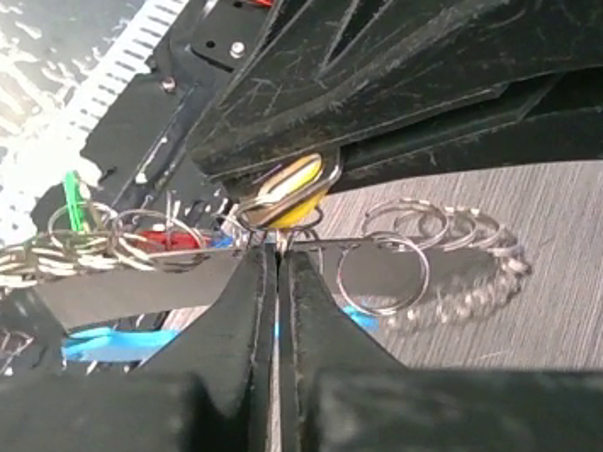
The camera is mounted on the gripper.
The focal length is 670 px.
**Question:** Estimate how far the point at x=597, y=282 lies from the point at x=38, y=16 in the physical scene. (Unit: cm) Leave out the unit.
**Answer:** 41.4

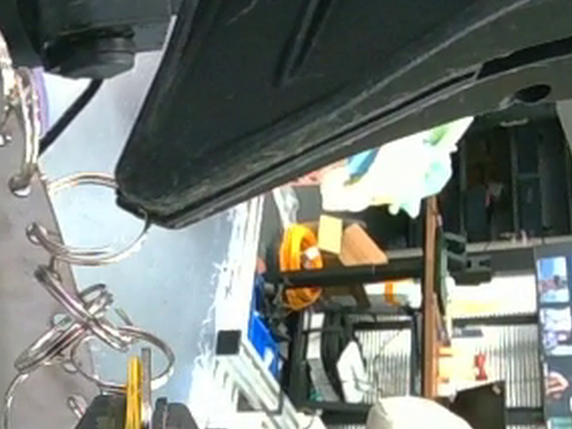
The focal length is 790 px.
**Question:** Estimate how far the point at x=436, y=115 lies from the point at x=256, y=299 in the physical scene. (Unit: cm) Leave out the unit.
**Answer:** 318.9

